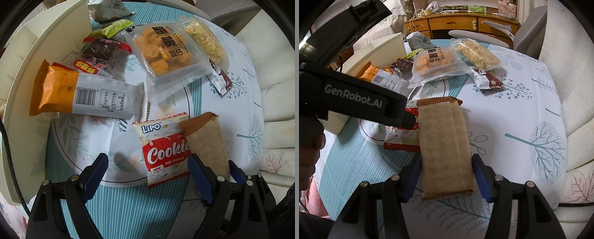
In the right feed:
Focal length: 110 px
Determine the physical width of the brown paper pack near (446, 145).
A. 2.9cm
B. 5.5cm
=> B
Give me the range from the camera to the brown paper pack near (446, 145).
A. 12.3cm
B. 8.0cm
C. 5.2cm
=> A
